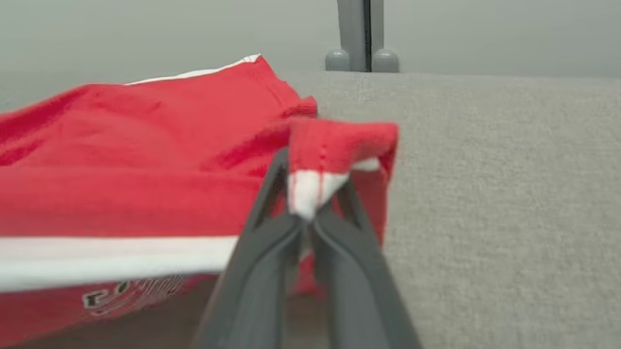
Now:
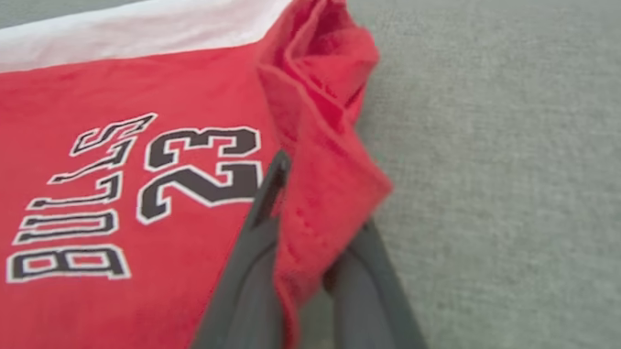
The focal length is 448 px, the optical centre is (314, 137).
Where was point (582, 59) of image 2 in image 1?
[402, 96]
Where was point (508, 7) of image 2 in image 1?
[375, 77]
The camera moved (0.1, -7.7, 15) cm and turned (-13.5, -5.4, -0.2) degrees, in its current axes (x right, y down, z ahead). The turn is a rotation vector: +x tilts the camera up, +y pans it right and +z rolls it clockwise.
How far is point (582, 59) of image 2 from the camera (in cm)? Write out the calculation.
Match in image 1: (402, 96)
Lens distortion: small
With the camera's turn undone = (402, 96) rotated by (13.5, 5.4, 0.2) degrees = (453, -17)
Parallax in x = 453 − 582 = -129 px
Pixels from centre = 453 − 314 = 139 px
Depth = (focal length × move right − pixels from centre × move ahead) ÷ parallax = (448 × 0.1 − 139 × 15) ÷ (-129) = (44.8 − 2085) ÷ (-129) = -2040.2 ÷ (-129) = 15.8 cm
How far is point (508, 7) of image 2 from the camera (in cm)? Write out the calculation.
Match in image 1: (375, 77)
Lens distortion: small
With the camera's turn undone = (375, 77) rotated by (13.5, 5.4, 0.2) degrees = (425, -38)
Parallax in x = 425 − 508 = -83 px
Pixels from centre = 425 − 314 = 111 px
Depth = (focal length × move right − pixels from centre × move ahead) ÷ parallax = (448 × 0.1 − 111 × 15) ÷ (-83) = (44.8 − 1665) ÷ (-83) = -1620.2 ÷ (-83) = 19.5 cm
